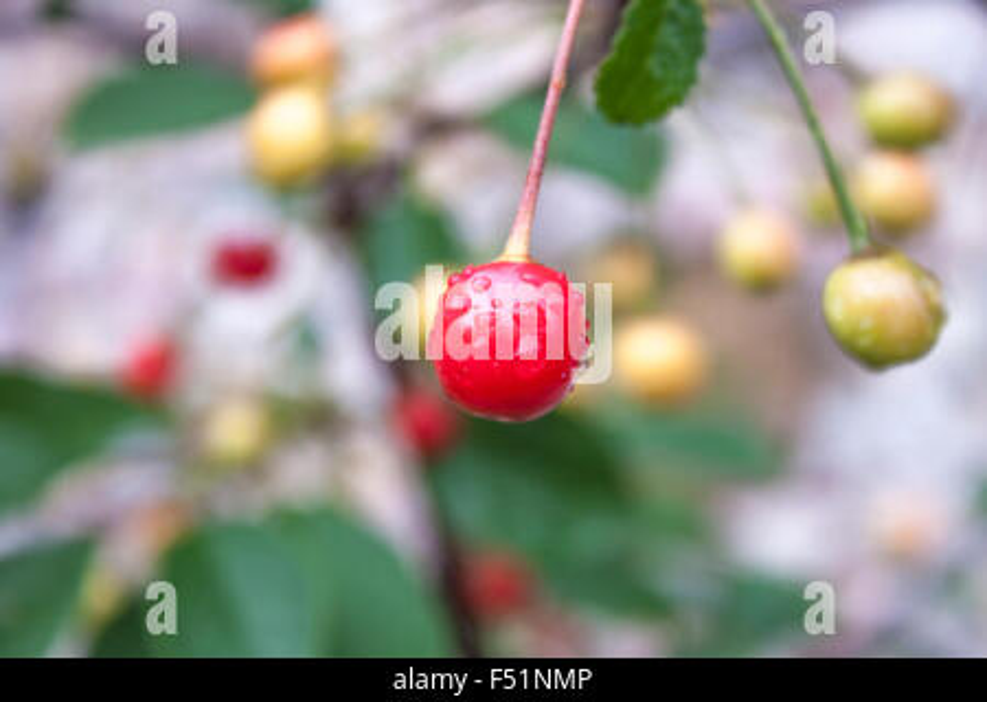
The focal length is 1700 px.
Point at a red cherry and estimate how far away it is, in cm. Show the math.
Pixel: (509, 338)
Edge pixels: (479, 413), (540, 264)
Size in pixels = √((540 − 479)² + (413 − 264)²) = 161 px
Physical size ≈ 1.7 cm
Distance from the camera = focal length × physical size / size in pixels = 1700 × 1.7 / 161 = 18.0 cm
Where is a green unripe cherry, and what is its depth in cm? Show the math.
Pixel: (882, 308)
Edge pixels: (827, 281), (937, 334)
Size in pixels = √((937 − 827)² + (334 − 281)²) = 122 px
Physical size ≈ 1.5 cm
Distance from the camera = focal length × physical size / size in pixels = 1700 × 1.5 / 122 = 20.9 cm
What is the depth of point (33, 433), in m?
0.286
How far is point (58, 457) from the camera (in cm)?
28.4
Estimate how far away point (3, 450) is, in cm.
27.9
